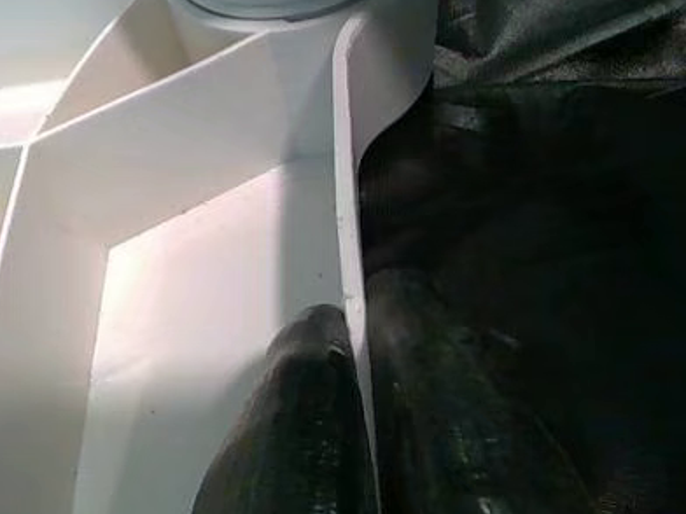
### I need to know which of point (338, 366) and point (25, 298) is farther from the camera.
point (25, 298)

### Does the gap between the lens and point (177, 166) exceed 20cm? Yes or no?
no

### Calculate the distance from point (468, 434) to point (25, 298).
around 8.5cm

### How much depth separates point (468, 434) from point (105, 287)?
around 7.9cm

